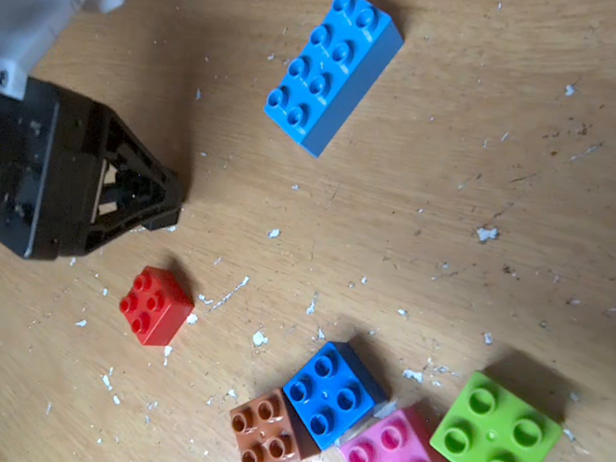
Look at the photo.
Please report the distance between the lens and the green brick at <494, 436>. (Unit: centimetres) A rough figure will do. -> 16 centimetres
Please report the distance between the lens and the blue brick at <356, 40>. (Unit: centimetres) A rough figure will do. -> 21 centimetres
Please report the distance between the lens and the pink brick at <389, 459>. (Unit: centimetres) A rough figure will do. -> 18 centimetres
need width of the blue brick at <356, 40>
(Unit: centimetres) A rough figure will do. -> 4 centimetres
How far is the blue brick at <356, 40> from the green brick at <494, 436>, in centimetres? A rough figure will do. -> 17 centimetres
